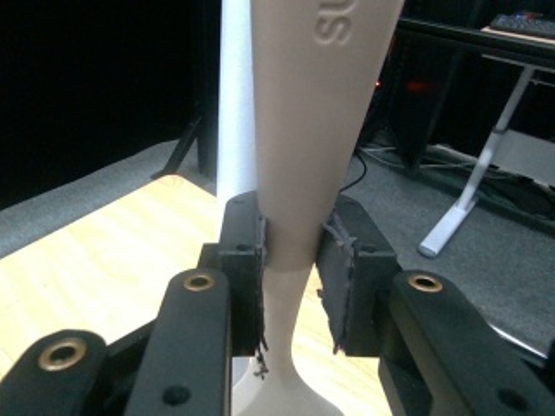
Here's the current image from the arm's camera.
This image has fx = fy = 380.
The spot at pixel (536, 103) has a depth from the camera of 59.7 inches.
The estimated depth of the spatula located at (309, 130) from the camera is 2.8 inches.
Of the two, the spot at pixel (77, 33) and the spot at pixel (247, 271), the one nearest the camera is the spot at pixel (247, 271).
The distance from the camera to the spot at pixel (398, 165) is 76.2 inches.
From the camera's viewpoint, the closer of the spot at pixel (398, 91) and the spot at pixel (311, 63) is the spot at pixel (311, 63).
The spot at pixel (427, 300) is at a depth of 2.6 inches.
